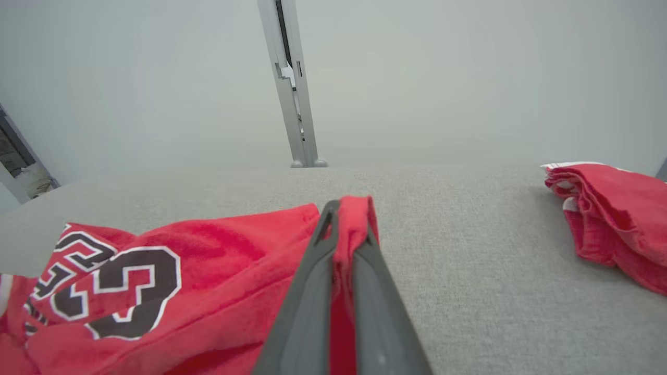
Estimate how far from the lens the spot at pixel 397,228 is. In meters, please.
0.277
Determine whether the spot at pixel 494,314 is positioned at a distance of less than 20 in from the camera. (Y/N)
Y
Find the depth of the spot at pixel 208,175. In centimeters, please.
44.3
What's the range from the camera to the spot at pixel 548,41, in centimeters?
52.7
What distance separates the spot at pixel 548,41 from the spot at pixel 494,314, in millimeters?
628
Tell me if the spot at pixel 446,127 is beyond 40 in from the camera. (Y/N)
N
